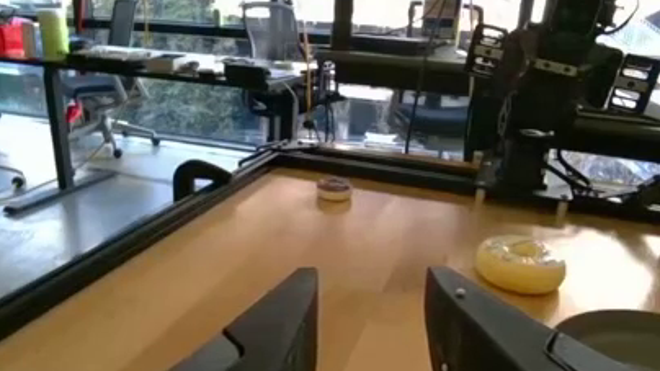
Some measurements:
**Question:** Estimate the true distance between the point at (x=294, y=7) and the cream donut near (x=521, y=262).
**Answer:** approx. 108.1 in

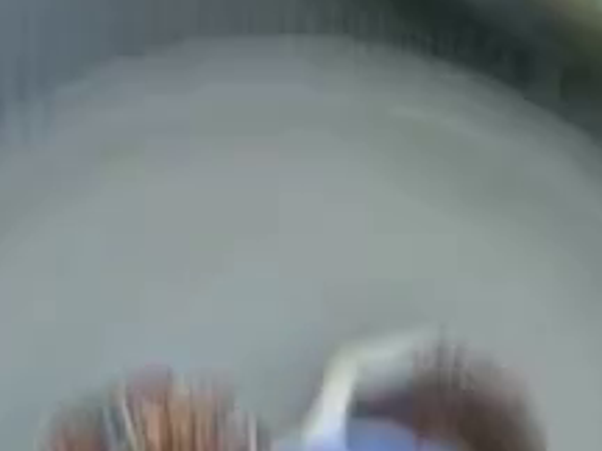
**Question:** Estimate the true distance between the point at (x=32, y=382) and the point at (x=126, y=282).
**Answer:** approx. 1.0 in

